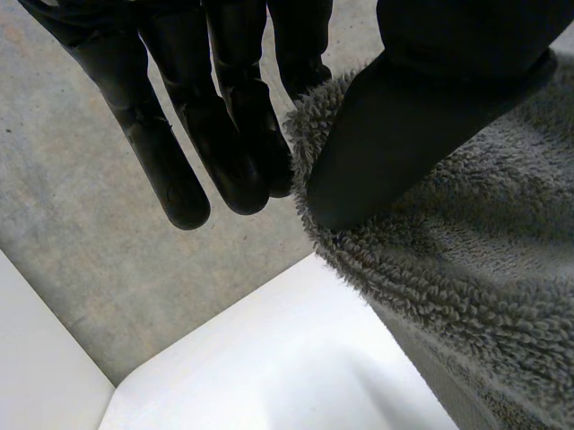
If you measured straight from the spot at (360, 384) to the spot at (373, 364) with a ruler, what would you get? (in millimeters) 27 mm
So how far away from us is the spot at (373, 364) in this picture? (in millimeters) 366 mm
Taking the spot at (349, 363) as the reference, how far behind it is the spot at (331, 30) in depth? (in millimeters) 287 mm
